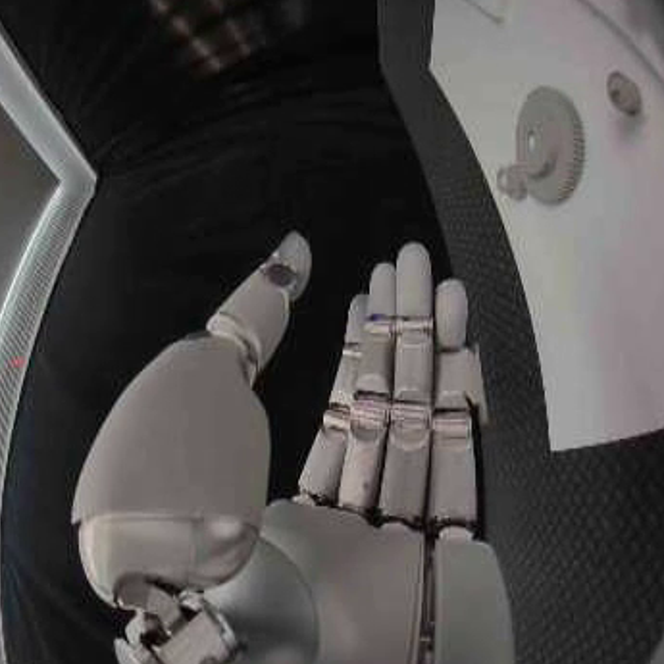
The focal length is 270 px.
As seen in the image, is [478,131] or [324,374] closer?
[478,131]

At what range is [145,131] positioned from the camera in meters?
1.056

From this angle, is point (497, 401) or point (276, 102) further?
point (276, 102)

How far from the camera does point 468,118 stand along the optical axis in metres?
0.212

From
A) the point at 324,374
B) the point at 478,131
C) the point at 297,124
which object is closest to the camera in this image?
the point at 478,131

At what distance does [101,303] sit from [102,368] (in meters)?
0.242

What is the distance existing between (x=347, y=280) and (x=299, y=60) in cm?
94.2

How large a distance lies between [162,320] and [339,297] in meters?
0.523

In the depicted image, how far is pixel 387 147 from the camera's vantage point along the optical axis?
767mm

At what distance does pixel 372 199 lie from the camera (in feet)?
2.332

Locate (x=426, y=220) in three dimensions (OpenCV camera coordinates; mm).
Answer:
(252, -234, 663)

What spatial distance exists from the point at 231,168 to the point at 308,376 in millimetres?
687

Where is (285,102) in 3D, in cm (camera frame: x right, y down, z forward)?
(-15.6, -74.4, 91.4)

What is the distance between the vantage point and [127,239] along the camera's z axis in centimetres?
83.5

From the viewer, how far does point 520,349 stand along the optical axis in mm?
192

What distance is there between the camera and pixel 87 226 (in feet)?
3.152

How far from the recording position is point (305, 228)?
712 mm

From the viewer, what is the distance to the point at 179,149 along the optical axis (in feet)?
3.141

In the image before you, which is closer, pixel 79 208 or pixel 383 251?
pixel 383 251

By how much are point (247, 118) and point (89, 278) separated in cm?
88.0

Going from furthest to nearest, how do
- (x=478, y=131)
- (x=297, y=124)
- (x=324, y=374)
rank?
(x=297, y=124)
(x=324, y=374)
(x=478, y=131)

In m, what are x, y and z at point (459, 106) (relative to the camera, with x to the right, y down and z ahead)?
(0.136, -0.183, 0.224)

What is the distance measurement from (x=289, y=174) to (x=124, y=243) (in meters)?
0.710
